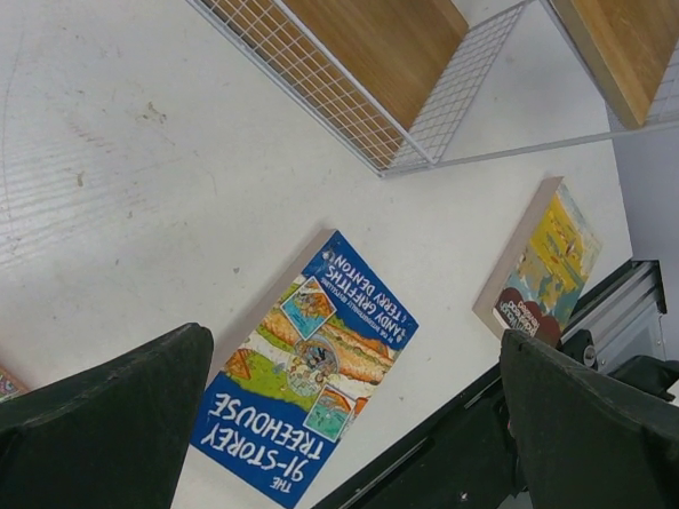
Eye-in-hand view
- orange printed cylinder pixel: not found
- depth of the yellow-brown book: 22.6 in
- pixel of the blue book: (x=266, y=435)
